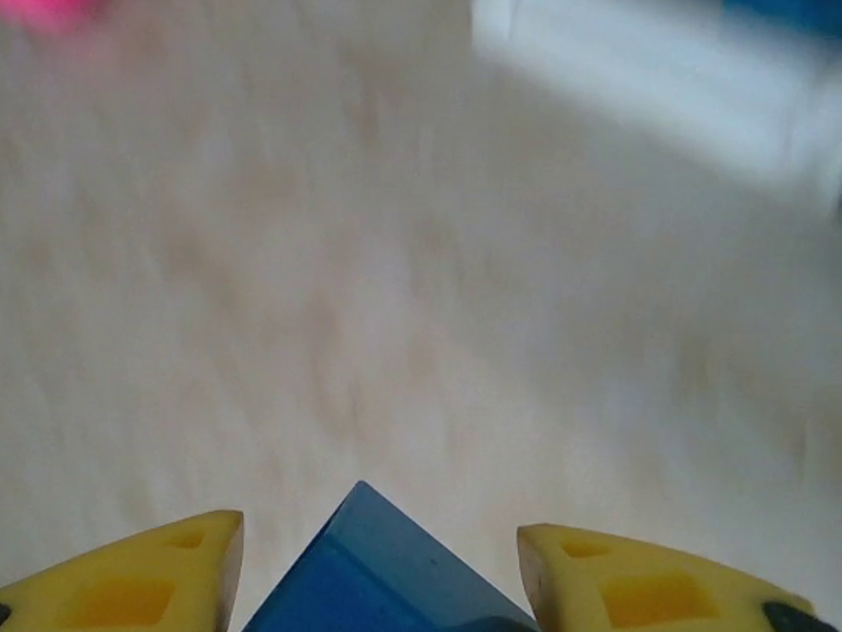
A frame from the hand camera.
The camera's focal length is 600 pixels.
Is the single blue lego located at column 370, row 606 less than 10 millimeters from the gripper's fingertips?
Answer:
No.
